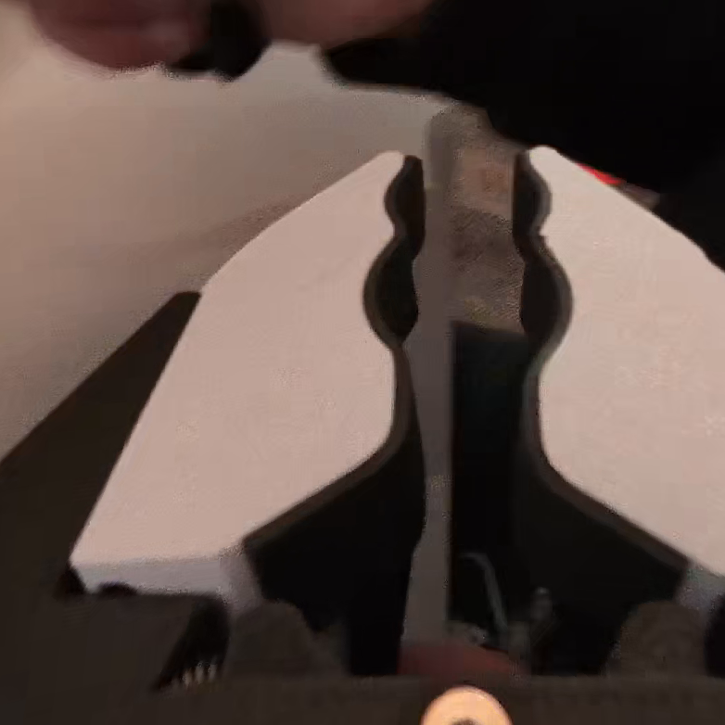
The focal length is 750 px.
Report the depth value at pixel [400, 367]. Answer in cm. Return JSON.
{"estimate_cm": 8.4}
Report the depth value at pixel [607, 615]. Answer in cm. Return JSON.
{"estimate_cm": 7.5}
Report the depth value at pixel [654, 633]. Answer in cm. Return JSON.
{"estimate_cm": 6.0}
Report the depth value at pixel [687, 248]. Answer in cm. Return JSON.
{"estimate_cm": 9.4}
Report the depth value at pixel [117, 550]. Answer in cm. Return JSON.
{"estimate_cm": 7.2}
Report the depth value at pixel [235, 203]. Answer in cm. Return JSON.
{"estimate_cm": 27.4}
